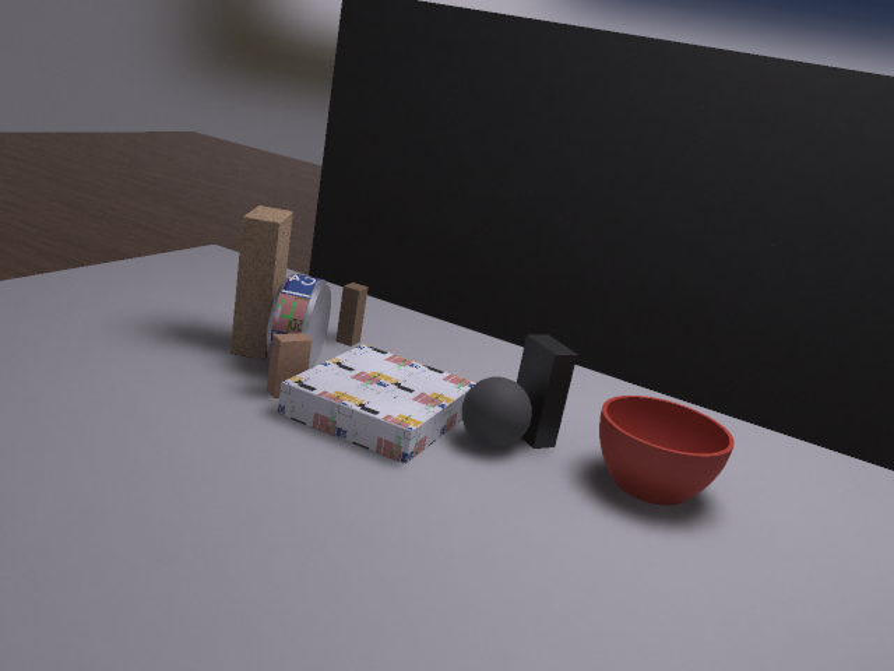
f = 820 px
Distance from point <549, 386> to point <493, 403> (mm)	52
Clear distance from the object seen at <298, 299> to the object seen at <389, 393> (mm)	21
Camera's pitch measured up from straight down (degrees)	71
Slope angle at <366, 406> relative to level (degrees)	2
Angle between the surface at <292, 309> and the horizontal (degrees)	56
